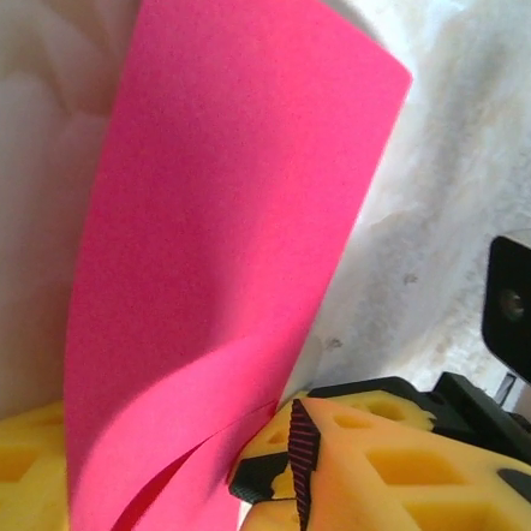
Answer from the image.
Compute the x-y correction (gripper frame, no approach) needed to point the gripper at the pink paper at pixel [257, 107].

right by 1.0 centimetres; up by 5.7 centimetres

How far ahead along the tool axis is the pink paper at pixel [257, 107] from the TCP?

~2.1 centimetres

